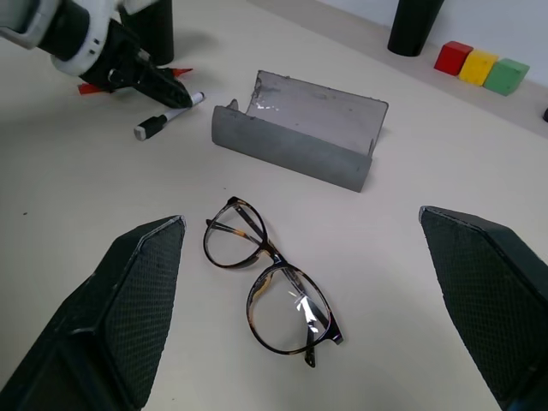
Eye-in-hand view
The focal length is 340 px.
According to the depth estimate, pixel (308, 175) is 12.7 inches from the camera.
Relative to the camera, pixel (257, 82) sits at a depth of 15.3 inches.
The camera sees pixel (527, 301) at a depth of 2.4 inches.
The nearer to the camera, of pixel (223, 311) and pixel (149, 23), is pixel (223, 311).
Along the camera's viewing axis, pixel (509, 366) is 2.6 inches out.
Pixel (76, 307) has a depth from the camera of 2.3 inches.
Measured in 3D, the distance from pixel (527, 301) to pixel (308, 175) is 10.5 inches.
